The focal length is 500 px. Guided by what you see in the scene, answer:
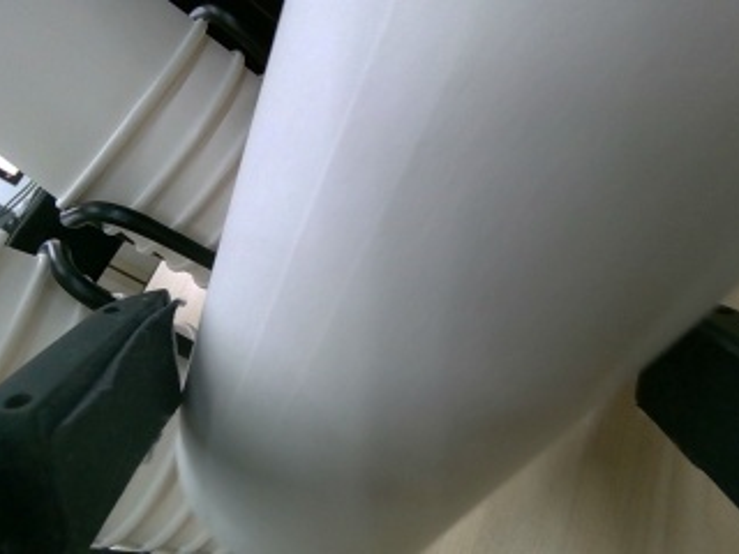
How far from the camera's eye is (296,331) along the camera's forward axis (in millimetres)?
68

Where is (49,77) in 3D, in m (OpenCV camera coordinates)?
(-0.096, -0.060, 0.147)

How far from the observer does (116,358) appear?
0.071 m

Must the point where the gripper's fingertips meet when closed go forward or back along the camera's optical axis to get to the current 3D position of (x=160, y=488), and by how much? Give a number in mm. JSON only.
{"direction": "forward", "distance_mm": 48}

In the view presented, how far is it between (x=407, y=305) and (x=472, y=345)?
0.010 metres

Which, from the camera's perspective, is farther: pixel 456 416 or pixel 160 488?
pixel 160 488

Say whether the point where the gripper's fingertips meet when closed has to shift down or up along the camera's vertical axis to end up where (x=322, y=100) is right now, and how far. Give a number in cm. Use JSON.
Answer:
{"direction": "up", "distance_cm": 2.8}

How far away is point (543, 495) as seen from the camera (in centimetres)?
14.7

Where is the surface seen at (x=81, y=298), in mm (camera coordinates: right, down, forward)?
(-88, 7, 151)

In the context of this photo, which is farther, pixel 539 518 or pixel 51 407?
pixel 539 518

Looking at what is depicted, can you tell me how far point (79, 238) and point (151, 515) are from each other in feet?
3.001

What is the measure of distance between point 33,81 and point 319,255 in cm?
13.8

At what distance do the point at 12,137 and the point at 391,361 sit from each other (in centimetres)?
15.8

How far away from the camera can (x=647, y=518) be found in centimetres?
12.7

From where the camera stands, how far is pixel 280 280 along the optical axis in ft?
0.221

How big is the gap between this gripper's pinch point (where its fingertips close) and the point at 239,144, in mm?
97

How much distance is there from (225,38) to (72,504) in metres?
0.173

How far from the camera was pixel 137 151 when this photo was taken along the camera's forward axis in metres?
0.160

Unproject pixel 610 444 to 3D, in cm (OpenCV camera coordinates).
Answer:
(6.8, 4.7, 14.2)

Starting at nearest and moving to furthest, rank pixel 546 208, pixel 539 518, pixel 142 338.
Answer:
pixel 546 208 → pixel 142 338 → pixel 539 518

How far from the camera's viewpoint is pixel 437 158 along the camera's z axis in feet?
0.178

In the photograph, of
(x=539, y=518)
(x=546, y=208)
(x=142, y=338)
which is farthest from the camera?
(x=539, y=518)

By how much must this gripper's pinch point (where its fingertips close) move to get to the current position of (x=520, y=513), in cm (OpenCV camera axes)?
(3.8, 6.2, 3.5)

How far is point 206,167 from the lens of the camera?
0.170 metres

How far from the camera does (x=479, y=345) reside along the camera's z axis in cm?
6.5

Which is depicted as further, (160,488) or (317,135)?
(160,488)

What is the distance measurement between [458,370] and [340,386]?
0.054ft
